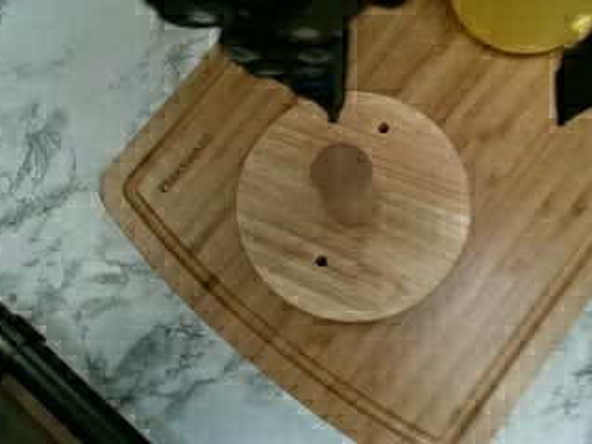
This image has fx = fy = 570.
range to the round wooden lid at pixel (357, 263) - 34 centimetres.
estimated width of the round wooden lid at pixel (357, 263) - 14 centimetres.
